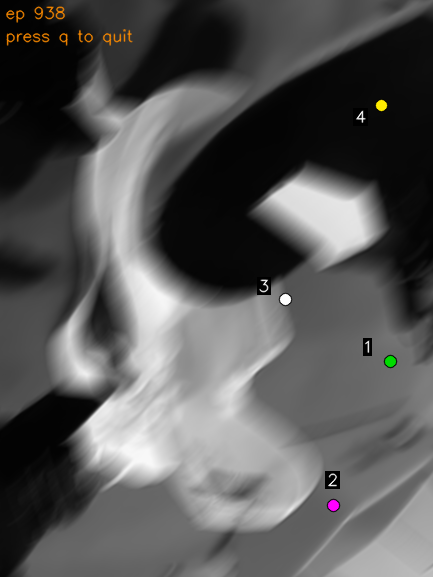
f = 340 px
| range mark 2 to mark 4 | 39.3 cm. |
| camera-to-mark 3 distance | 31.8 cm. |
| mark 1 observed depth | 48.6 cm. |
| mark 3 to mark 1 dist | 29.4 cm. |
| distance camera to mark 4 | 7.6 cm. |
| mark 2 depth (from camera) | 31.2 cm. |
